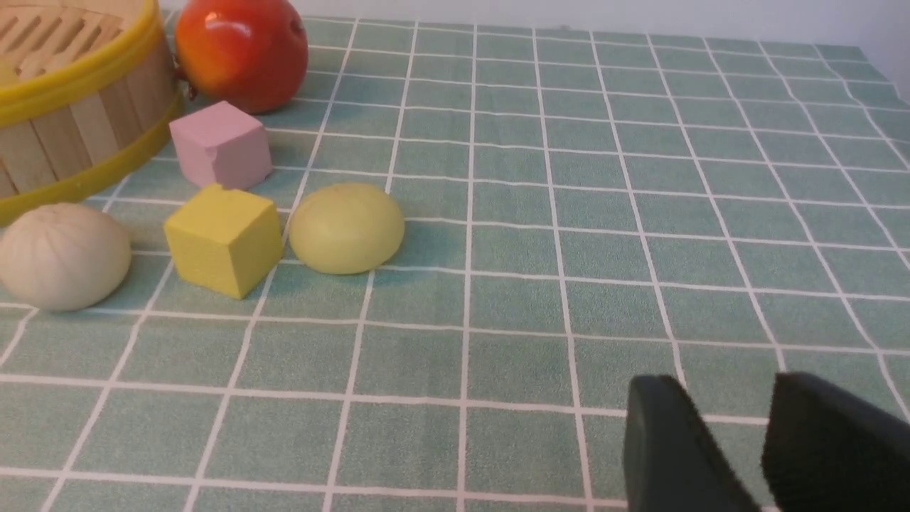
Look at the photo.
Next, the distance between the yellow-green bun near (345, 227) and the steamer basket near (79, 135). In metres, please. 0.158 m
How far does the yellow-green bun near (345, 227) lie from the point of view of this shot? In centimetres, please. 30.2 cm
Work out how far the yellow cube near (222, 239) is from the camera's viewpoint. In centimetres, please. 28.4 cm
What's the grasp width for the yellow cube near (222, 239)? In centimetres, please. 5.5 cm
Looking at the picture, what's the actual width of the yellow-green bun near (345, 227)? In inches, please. 2.2 in
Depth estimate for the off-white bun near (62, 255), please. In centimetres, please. 27.5 cm
